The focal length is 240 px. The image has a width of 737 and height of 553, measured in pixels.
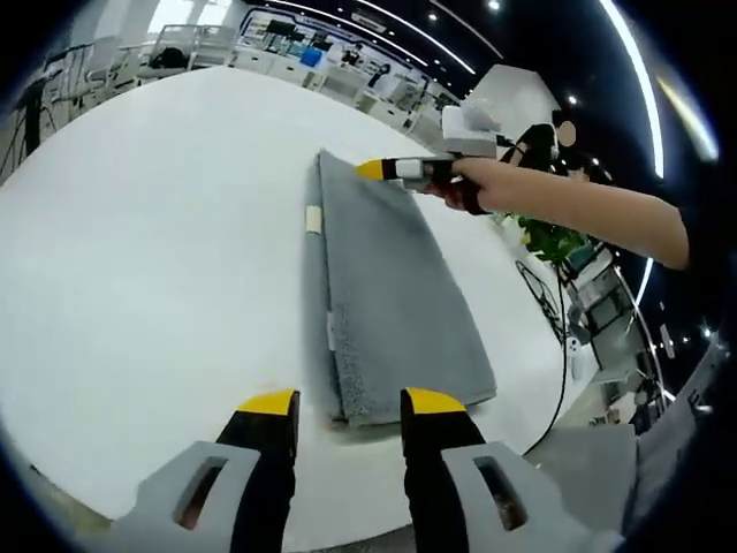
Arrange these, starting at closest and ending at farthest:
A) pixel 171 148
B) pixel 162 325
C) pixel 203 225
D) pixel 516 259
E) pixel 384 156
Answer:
pixel 162 325, pixel 203 225, pixel 171 148, pixel 384 156, pixel 516 259

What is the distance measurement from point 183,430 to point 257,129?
40.7 cm

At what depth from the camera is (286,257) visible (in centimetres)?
19.8

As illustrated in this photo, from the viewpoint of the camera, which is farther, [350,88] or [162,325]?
[350,88]

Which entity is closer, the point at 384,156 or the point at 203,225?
the point at 203,225

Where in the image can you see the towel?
(392, 305)

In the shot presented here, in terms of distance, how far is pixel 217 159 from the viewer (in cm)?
22.4

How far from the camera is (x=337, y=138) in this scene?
465 millimetres

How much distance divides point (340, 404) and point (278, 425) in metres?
0.081

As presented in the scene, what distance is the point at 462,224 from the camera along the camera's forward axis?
53.5 cm

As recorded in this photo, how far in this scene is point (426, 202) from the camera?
0.484 metres

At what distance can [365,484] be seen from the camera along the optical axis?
117mm

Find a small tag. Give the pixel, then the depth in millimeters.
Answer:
[312, 219], 242 millimeters

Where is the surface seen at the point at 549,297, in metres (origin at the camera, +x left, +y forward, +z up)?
(-0.699, 0.706, -0.064)

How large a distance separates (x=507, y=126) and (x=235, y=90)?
3.541 m

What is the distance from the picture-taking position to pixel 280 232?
0.212 m

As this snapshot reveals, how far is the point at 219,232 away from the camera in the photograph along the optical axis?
6.86 inches

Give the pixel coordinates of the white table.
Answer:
[150,265]

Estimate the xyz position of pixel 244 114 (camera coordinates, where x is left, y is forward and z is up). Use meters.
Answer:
(0.215, 0.335, 0.306)

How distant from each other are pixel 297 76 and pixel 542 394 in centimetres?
290.3
